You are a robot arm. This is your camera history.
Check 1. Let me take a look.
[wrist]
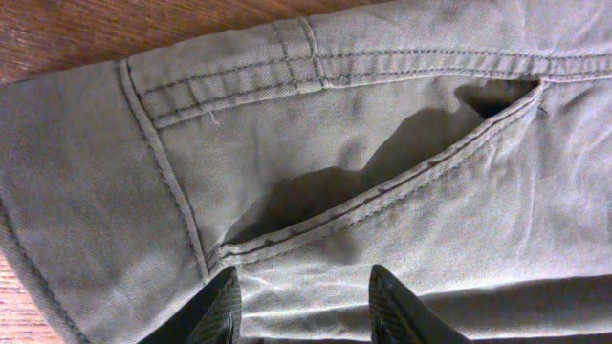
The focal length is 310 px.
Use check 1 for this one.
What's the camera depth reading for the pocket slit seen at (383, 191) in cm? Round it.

11 centimeters

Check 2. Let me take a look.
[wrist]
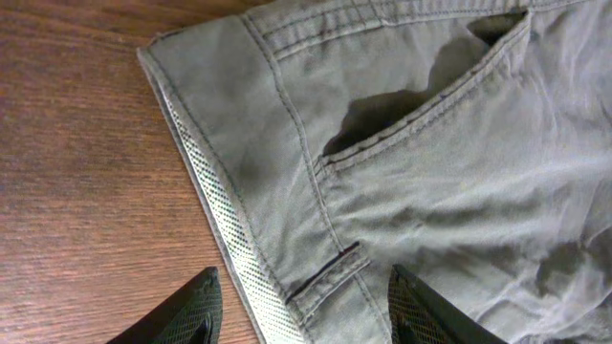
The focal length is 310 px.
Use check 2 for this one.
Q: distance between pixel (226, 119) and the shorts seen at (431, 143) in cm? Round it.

10 centimeters

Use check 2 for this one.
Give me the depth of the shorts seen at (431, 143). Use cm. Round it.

15 centimeters

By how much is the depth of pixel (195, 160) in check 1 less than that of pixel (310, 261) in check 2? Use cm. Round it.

4 centimeters

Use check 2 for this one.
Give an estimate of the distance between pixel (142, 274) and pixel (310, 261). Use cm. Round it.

7 centimeters

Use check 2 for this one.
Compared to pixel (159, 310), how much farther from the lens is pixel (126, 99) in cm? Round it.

5 centimeters

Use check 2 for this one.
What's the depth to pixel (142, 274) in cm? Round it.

13 centimeters

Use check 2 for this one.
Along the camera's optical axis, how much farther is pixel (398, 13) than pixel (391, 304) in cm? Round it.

5 centimeters

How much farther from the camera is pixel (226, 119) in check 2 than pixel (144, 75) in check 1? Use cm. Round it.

3 centimeters

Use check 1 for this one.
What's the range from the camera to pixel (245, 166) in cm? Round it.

10 centimeters

